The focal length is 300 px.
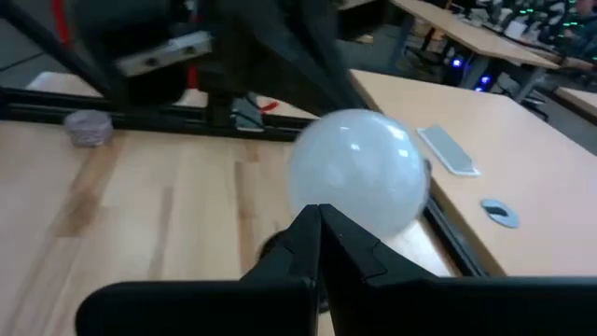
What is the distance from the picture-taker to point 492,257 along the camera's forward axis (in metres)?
0.491

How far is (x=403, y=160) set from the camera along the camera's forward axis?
11.9cm

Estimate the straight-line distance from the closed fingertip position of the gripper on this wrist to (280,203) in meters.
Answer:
0.375

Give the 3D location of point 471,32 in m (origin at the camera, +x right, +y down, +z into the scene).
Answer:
(1.475, -1.125, 2.544)

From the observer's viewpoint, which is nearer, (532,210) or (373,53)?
(532,210)

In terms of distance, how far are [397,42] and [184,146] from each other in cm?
342.4

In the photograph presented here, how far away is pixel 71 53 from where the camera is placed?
1.452ft

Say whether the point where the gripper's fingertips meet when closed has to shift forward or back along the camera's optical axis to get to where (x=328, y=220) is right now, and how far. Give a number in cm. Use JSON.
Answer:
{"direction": "back", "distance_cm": 2.0}

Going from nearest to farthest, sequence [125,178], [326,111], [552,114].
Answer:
[326,111], [125,178], [552,114]

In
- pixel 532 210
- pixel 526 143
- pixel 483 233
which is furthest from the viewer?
pixel 526 143

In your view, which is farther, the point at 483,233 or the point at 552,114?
the point at 552,114

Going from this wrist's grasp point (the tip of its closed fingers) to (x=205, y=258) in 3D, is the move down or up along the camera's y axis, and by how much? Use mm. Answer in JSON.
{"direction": "down", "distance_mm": 97}

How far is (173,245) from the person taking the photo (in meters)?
0.382

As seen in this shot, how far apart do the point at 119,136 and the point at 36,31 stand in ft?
0.579

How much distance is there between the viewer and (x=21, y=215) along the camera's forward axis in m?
0.364

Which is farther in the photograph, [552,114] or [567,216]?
[552,114]

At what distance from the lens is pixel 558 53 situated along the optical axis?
253.9 cm

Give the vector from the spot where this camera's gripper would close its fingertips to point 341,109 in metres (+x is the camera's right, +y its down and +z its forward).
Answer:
(0.011, -0.045, 0.038)

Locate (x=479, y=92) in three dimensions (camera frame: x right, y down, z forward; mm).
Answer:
(701, -278, 1156)

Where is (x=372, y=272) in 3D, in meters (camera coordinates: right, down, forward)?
(0.015, 0.021, 0.061)

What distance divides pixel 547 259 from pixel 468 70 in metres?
2.457

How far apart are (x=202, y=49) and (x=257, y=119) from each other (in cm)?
44.6

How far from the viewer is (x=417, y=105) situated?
921mm

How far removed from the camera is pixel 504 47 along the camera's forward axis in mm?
2378

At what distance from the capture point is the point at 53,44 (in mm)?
428

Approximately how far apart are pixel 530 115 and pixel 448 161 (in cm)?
67.3
